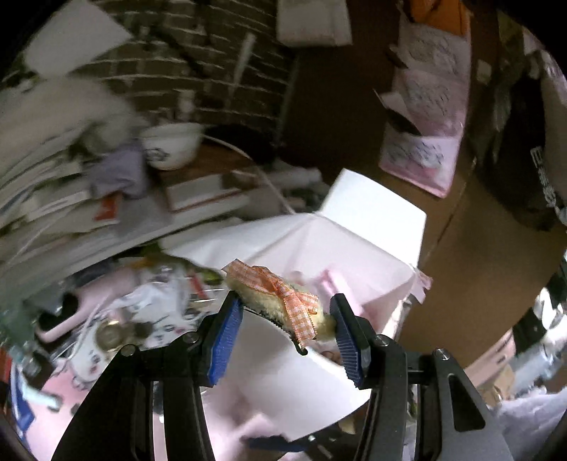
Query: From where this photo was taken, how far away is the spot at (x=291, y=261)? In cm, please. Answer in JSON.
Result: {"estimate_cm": 27.8}
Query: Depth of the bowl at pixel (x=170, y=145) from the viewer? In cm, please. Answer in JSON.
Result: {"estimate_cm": 26.7}
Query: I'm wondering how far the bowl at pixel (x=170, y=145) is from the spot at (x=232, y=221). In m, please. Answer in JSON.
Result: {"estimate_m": 0.159}
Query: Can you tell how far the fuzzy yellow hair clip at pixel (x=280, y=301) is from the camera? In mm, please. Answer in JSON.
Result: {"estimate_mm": 102}
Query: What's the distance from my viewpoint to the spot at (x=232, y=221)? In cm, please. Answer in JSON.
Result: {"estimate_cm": 34.7}
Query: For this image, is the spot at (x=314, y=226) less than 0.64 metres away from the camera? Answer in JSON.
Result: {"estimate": true}
